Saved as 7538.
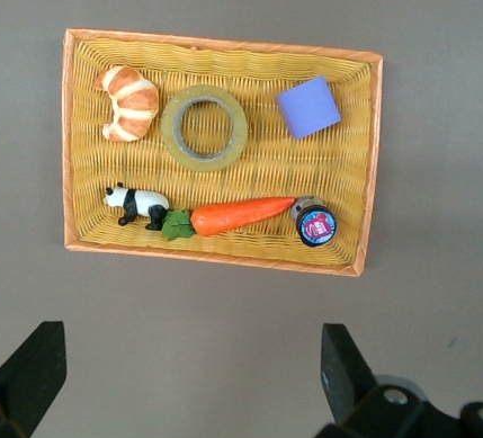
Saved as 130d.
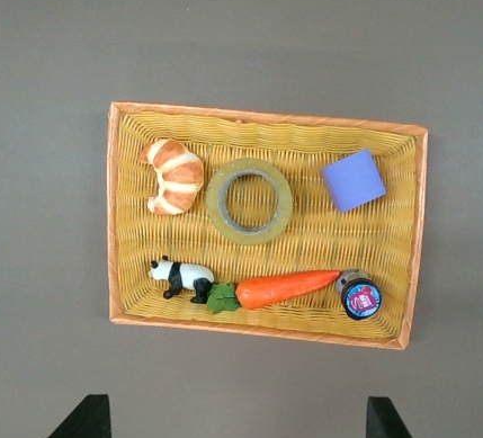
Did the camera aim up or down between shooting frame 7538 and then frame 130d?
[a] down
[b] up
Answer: [b]
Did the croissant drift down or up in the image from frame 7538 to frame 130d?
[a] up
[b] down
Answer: [b]
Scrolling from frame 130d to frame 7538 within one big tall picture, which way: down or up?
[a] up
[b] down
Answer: [b]
